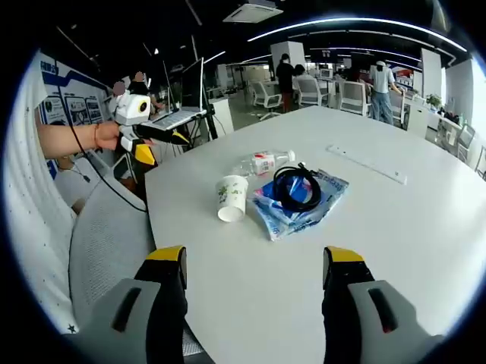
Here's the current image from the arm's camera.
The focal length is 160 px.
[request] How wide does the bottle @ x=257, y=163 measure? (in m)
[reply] Just about 0.056 meters.
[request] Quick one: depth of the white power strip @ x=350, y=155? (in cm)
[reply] I'd estimate 45.5 centimeters.
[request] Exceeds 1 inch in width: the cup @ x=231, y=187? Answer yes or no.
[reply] yes
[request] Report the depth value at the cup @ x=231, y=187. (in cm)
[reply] About 31.9 centimeters from the camera.
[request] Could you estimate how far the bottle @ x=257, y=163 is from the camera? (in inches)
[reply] Maybe 16.2 inches.
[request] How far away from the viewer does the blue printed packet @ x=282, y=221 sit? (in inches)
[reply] That's 11.2 inches.
